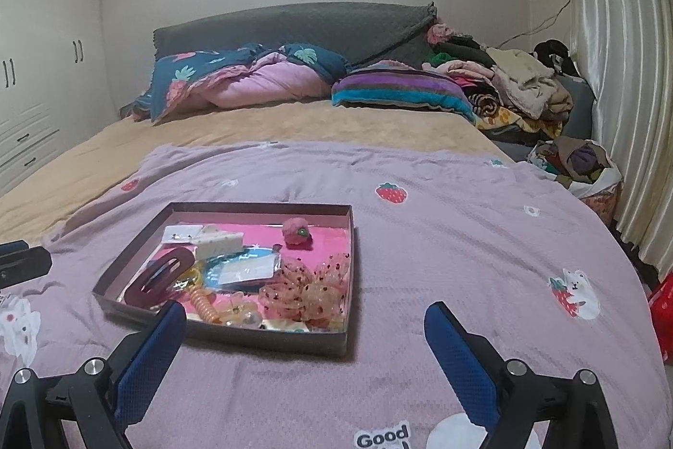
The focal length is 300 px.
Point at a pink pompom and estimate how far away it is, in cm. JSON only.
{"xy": [297, 233], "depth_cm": 39.9}
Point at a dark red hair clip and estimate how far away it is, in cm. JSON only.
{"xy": [157, 281], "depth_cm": 31.9}
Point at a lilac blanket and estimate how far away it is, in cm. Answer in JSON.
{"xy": [476, 253], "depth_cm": 36.0}
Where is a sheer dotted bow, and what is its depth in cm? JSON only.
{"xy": [308, 287], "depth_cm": 29.8}
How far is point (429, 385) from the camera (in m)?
0.222
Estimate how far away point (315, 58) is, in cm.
123.4
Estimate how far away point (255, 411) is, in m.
0.217
